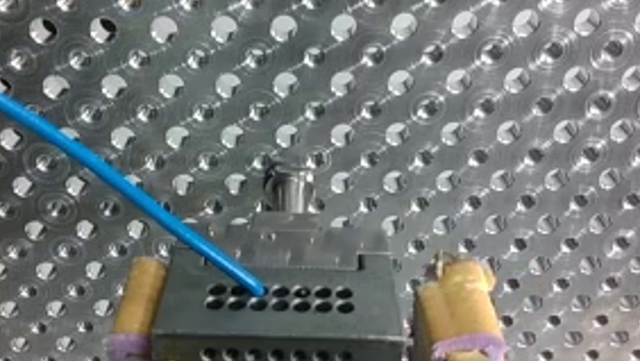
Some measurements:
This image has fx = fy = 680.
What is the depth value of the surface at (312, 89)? 0.243 m
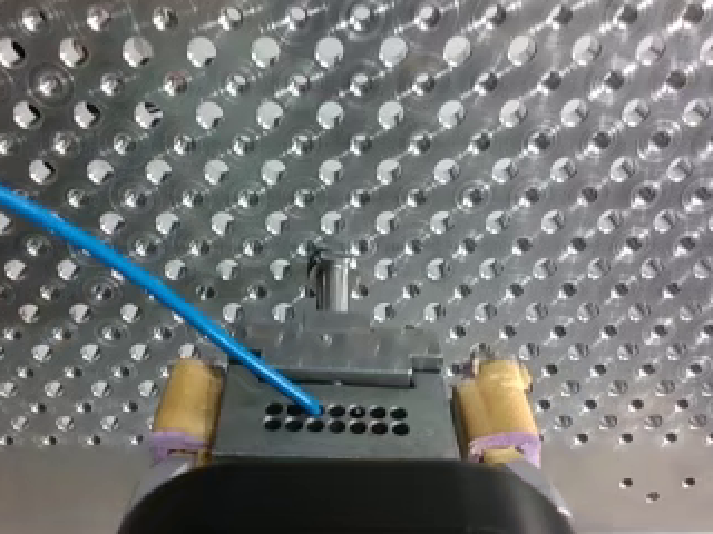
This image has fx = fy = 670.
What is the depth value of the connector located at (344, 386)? 0.162 m
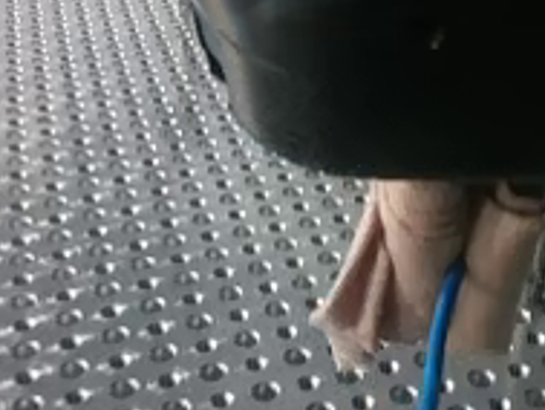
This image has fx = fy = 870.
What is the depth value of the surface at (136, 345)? 0.307 m
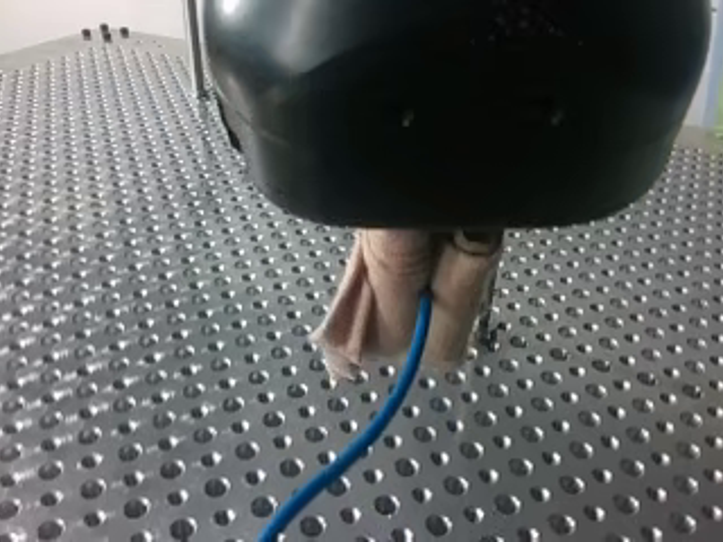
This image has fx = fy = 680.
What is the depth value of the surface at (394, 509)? 0.248 m
